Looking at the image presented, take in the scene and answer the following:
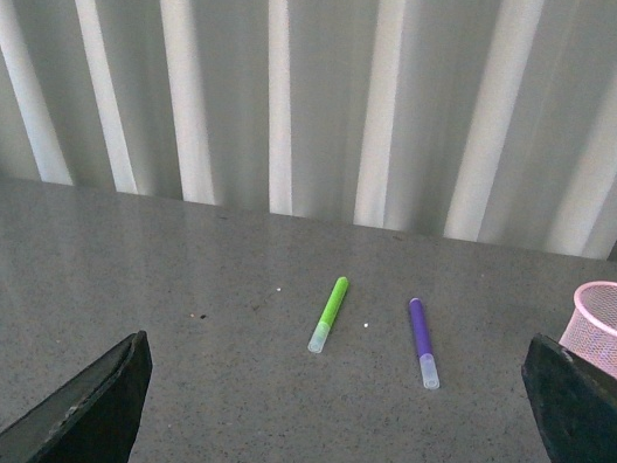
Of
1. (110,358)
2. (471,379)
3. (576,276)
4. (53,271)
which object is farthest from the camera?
(576,276)

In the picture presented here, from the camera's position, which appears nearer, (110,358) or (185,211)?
(110,358)

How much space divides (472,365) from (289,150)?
39.4 centimetres

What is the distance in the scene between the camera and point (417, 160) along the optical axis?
2.288ft

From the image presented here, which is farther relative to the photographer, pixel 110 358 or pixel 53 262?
pixel 53 262

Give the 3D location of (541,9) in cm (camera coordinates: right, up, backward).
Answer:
(26.9, 25.6, -56.0)

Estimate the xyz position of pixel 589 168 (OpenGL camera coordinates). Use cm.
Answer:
(38.6, 8.5, -65.7)

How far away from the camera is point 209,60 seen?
0.681 meters

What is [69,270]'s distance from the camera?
0.602 m

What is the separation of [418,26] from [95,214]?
55.3 centimetres

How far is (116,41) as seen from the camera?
693 mm

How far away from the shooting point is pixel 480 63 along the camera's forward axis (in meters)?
0.623

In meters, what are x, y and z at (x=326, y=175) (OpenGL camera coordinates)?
(0.028, 0.088, -0.751)

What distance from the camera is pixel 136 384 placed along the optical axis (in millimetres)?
90

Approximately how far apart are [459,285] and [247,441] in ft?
1.178

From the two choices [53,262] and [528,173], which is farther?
[528,173]

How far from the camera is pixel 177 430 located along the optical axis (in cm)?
39.8

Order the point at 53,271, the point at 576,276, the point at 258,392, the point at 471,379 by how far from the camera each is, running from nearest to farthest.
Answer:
the point at 258,392 < the point at 471,379 < the point at 53,271 < the point at 576,276

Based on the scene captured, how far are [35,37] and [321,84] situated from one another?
46.1 centimetres

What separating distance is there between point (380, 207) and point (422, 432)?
38.0cm

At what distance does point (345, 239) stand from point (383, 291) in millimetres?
139

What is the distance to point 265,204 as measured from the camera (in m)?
0.795

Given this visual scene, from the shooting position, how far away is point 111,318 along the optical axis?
0.522 m
